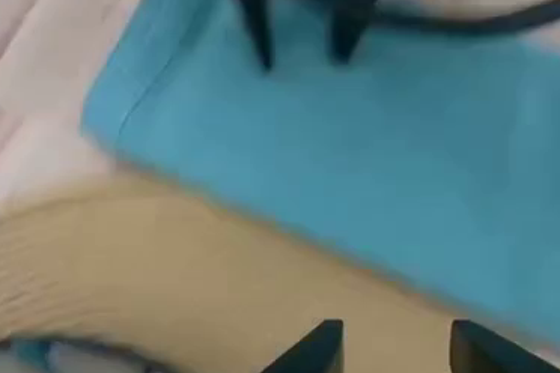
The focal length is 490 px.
Would the gripper still be short of the cloth at [470, 160] after advancing 20 centimeters in the direction it points? Yes or no?
No.
Test item: indicate whether the cloth at [470, 160] is located left or right of the gripper. Reply in plain English.
With respect to the fingers, the cloth at [470, 160] is located on the right.
Which vertical way does the arm shift, in its camera's picture, to aim straight at the cloth at [470, 160]? Reply in plain English.
Going by the hand-eye camera, the hand must shift toward the cloth at [470, 160] up.
